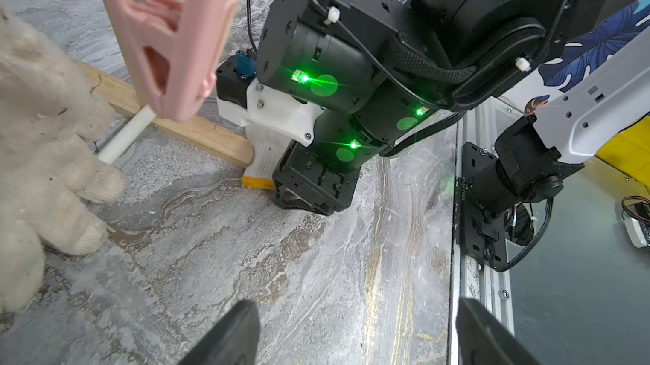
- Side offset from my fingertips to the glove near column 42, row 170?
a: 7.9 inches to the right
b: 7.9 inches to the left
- b
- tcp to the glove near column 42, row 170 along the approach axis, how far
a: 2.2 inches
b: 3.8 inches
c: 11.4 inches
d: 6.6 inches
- b
